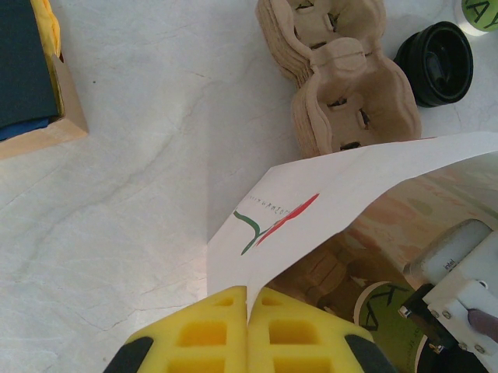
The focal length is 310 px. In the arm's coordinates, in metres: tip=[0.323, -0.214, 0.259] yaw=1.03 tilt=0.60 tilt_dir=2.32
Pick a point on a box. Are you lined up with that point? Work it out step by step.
Box: pixel (70, 127)
Spot straight below the gripper: (205, 247)
Error right in the image ≈ -0.126 m
Error up in the image ≈ 0.115 m
Image right, in the arm's axes = (cos(yaw), sin(yaw)) = (cos(1.03), sin(1.03)) = (0.515, 0.857)
Image up, in the arm's axes = (-sin(yaw), cos(yaw)) = (-0.857, 0.515)
Move = error right × image right + error up × image up = -0.126 × (0.515, 0.857) + 0.115 × (-0.857, 0.515) = (-0.163, -0.049) m
New position = tip + move = (0.323, -0.214) + (-0.163, -0.049) = (0.160, -0.263) m
Distance to move = √((-0.163)² + (-0.049)²) = 0.170 m
Lined up (within 0.02 m)? 0.170 ≥ 0.02, so no
